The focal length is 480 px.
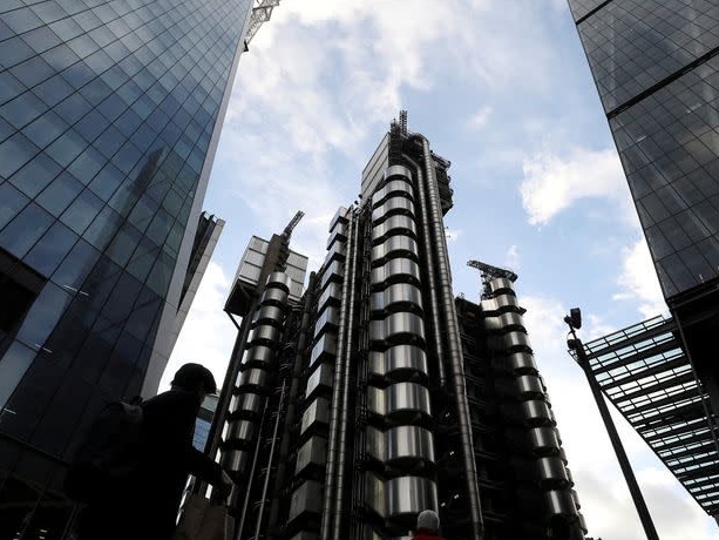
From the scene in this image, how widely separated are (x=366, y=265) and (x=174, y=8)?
2753cm

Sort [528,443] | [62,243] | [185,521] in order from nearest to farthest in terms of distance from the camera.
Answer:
[185,521]
[62,243]
[528,443]

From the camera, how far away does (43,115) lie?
80.0ft

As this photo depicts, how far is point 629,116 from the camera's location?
33.0 metres

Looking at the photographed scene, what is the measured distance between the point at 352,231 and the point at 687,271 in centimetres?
3006

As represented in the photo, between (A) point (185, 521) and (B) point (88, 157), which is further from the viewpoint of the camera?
(B) point (88, 157)

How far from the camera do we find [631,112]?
33212mm

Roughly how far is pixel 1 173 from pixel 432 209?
3271 centimetres

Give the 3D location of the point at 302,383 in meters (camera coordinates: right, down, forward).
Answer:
(-5.04, 10.12, 43.66)

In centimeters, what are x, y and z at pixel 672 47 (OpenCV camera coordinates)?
(2347, -1664, 3457)

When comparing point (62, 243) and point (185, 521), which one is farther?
point (62, 243)

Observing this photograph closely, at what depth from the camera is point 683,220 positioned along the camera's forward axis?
2445 cm

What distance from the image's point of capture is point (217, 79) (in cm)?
4332

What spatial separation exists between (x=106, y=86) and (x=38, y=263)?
13241 mm

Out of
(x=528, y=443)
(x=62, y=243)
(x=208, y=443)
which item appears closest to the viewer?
(x=208, y=443)

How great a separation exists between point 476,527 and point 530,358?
17.5 meters

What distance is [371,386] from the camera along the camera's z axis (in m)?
33.6

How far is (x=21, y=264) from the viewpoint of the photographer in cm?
2057

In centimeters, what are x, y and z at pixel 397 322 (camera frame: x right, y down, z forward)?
(273, 372, 3429)

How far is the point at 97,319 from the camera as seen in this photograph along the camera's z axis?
2291 cm

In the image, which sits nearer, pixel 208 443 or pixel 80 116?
pixel 208 443

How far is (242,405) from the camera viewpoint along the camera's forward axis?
44.5 m

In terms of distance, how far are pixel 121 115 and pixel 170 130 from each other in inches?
166
